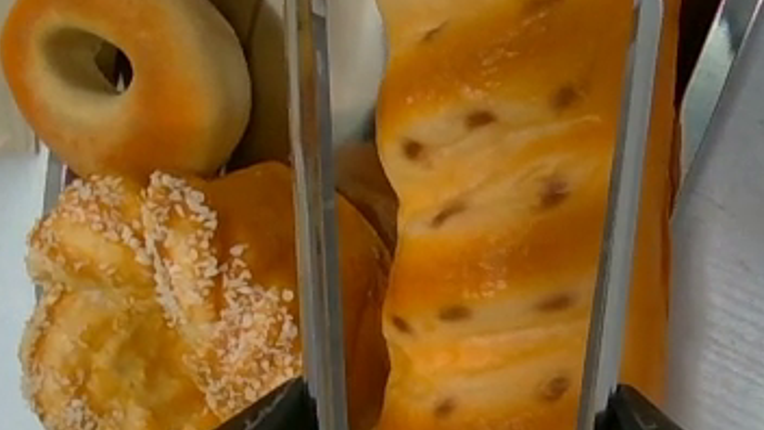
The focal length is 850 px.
If I poke the left side of the baguette at pixel column 495, row 205, as seen in the image, does it move closer to the doughnut at pixel column 129, row 64?
(1) yes
(2) no
Answer: 2
If the baguette at pixel column 495, row 205 tows the doughnut at pixel column 129, row 64 behind it, which way is the pair heading in the image, right or left?
(1) right
(2) left
Answer: 1
